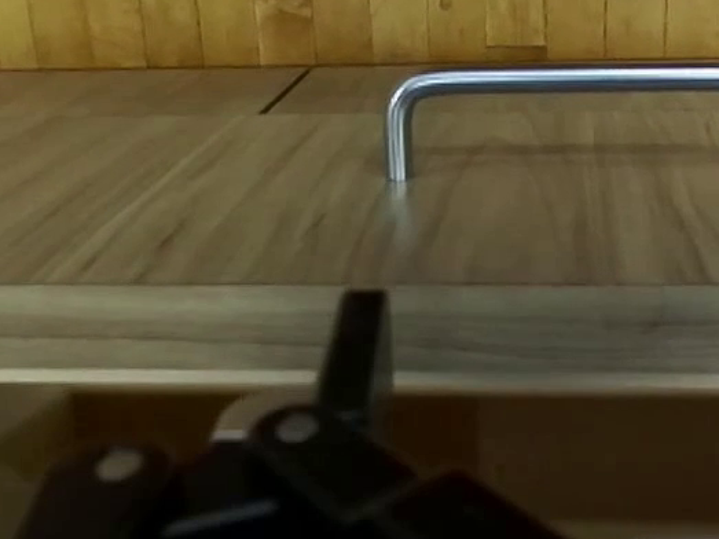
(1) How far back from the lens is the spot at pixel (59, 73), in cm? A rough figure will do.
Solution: roughly 95 centimeters
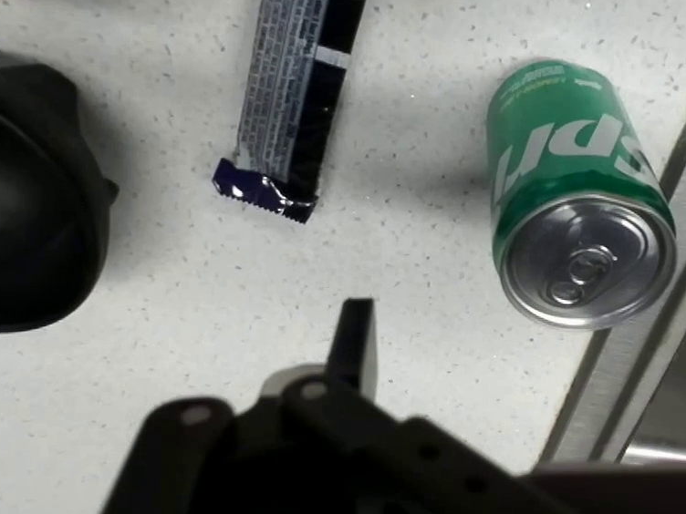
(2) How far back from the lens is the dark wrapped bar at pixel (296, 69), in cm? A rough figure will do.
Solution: roughly 26 centimeters
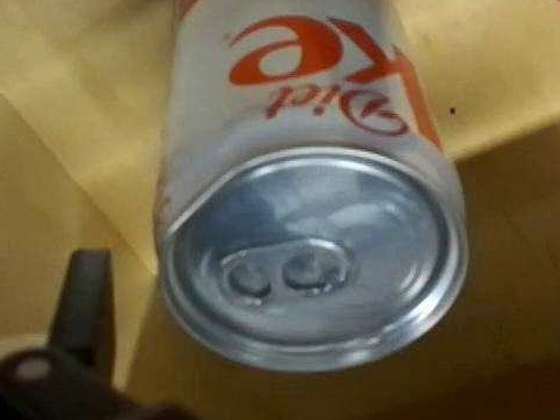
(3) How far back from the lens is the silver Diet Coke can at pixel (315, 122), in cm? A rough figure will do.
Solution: roughly 14 centimeters
